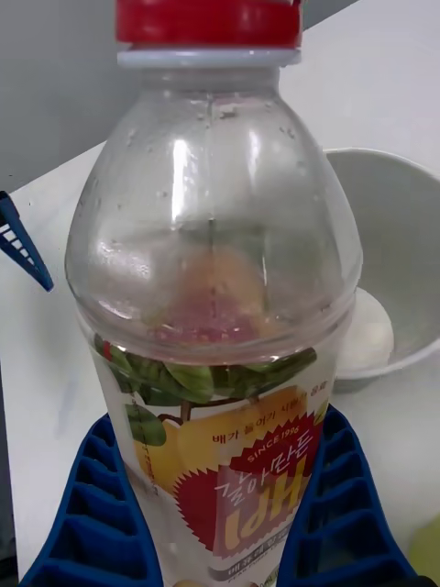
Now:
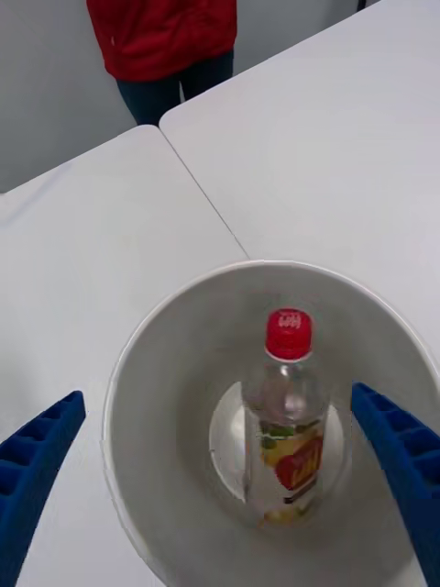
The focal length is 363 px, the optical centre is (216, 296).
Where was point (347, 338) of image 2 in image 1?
[403, 221]
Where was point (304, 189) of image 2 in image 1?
[367, 130]
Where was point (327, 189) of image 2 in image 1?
[389, 129]
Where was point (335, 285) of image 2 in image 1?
[394, 166]
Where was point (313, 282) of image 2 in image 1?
[376, 166]
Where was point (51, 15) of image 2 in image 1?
out of view
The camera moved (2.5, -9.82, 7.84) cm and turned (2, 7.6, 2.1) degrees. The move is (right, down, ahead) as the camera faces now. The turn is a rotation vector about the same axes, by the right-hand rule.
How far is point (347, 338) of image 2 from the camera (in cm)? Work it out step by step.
In image 1: (403, 221)
Lens distortion: small
Corrected for the turn = (403, 221) rotated by (-2, -7.6, -2.1) degrees = (342, 232)
Parallax in y = 232 − 338 = -106 px
Pixels from centre = 232 − 296 = -64 px
Depth = (focal length × move down − pixels from centre × move ahead) ÷ parallax = (363 × (-9.82) − (-64) × 7.84) ÷ (-106) = (-3564.66 − (-501.76)) ÷ (-106) = -3062.9 ÷ (-106) = 28.9 cm
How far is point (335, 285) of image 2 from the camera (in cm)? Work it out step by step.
In image 1: (394, 166)
Lens distortion: small
Corrected for the turn = (394, 166) rotated by (-2, -7.6, -2.1) degrees = (332, 181)
Parallax in y = 181 − 285 = -104 px
Pixels from centre = 181 − 296 = -115 px
Depth = (focal length × move down − pixels from centre × move ahead) ÷ parallax = (363 × (-9.82) − (-115) × 7.84) ÷ (-104) = (-3564.66 − (-901.6)) ÷ (-104) = -2663.06 ÷ (-104) = 25.6 cm
